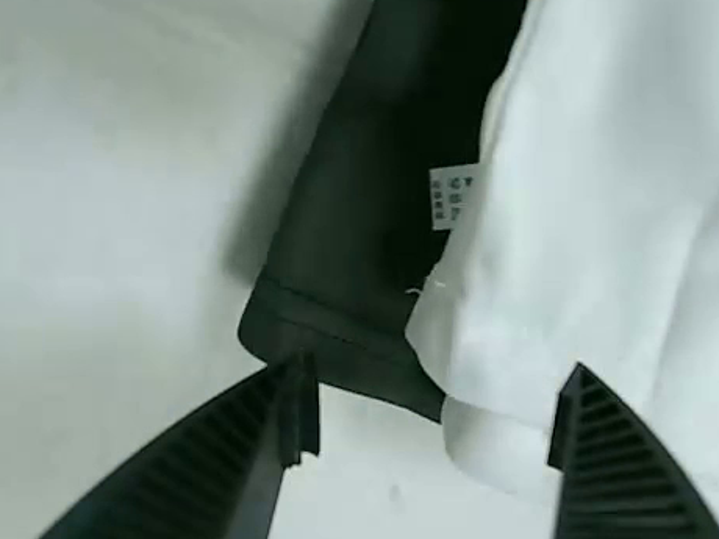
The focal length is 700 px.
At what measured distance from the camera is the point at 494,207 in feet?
0.451

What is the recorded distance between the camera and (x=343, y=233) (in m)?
0.155

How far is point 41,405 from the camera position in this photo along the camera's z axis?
186 mm

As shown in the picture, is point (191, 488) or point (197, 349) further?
point (197, 349)

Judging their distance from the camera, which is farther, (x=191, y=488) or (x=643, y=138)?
(x=643, y=138)

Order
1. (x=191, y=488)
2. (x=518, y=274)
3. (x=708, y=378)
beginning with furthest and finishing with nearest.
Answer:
(x=708, y=378)
(x=518, y=274)
(x=191, y=488)

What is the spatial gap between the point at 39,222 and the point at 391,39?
0.309ft

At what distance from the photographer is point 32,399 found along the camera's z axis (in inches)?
7.28

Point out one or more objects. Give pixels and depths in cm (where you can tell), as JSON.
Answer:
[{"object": "white shirt", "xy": [671, 183]}, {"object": "black shirt", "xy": [391, 199], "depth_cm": 15.4}]

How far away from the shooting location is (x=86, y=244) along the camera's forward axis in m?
0.173

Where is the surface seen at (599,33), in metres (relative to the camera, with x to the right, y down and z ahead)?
(0.048, -0.047, 0.141)

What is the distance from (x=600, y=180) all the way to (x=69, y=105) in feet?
0.391

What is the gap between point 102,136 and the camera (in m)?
0.164

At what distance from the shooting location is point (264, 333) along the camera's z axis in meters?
0.160

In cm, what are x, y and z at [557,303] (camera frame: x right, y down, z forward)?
(4.2, 0.7, 14.9)

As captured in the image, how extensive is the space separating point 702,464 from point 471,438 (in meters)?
0.068

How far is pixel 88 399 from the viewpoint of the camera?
0.186m

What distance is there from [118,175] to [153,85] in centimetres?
2.3
